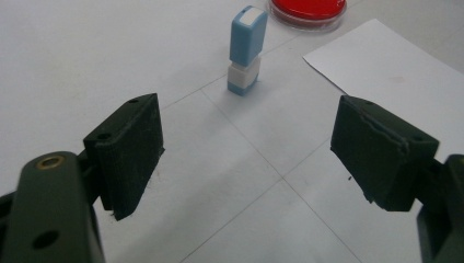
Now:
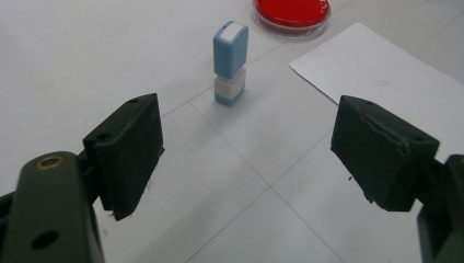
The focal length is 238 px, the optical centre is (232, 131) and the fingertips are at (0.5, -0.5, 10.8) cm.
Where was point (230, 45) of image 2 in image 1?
[249, 29]
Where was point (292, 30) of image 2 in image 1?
[307, 22]
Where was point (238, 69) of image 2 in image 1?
[253, 57]
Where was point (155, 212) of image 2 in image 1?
[164, 198]
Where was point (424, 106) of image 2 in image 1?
[439, 105]
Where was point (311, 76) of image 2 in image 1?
[325, 69]
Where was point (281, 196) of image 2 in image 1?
[293, 188]
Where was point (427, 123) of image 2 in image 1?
[441, 122]
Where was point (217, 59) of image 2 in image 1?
[233, 45]
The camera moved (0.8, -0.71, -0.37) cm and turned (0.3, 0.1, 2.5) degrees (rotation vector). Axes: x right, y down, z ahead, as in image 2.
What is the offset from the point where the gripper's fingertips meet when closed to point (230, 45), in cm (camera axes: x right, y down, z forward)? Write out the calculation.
Same point in image 1: (249, 29)
Lens distortion: small
With the camera's turn undone = (249, 29) rotated by (-0.3, -0.1, -2.5) degrees = (244, 30)
Parallax in y = 30 − 45 = -15 px
Pixels from centre = 30 − 131 = -101 px
Depth = (focal length × move down − pixels from centre × move ahead) ÷ parallax = (238 × (-0.71) − (-101) × (-0.37)) ÷ (-15) = (-168.98 − 37.37) ÷ (-15) = -206.35 ÷ (-15) = 13.8 cm
Right of the camera = (x − centre x) × depth ÷ focal length = (230 − 232) × 13.8 ÷ 238 = -0.1 cm
Down from the camera = (y − centre y) × depth ÷ focal length = (45 − 131) × 13.8 ÷ 238 = -5.0 cm
Offset = (right, down, depth) − fingertips = (-0.1, -5.0, 13.8) − (0.5, -0.5, 10.8) = (-0.6, -4.5, 3.0) cm
If I closed now, would that point be between the fingertips? no
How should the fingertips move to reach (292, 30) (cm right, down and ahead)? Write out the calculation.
Same point in image 1: (307, 22)
Lens distortion: small
With the camera's turn undone = (307, 22) rotated by (-0.3, -0.1, -2.5) degrees = (302, 20)
Parallax in x = 302 − 292 = 10 px
Pixels from centre = 302 − 232 = 70 px
Depth = (focal length × move right − pixels from centre × move ahead) ÷ parallax = (238 × 0.8 − 70 × (-0.37)) ÷ 10 = (190.4 − (-25.9)) ÷ 10 = 216.3 ÷ 10 = 21.6 cm
Right of the camera = (x − centre x) × depth ÷ focal length = (292 − 232) × 21.6 ÷ 238 = 5.4 cm
Down from the camera = (y − centre y) × depth ÷ focal length = (30 − 131) × 21.6 ÷ 238 = -9.2 cm
Offset = (right, down, depth) − fingertips = (5.4, -9.2, 21.6) − (0.5, -0.5, 10.8) = (4.9, -8.7, 10.8) cm
If I closed now, would that point be between the fingertips? no
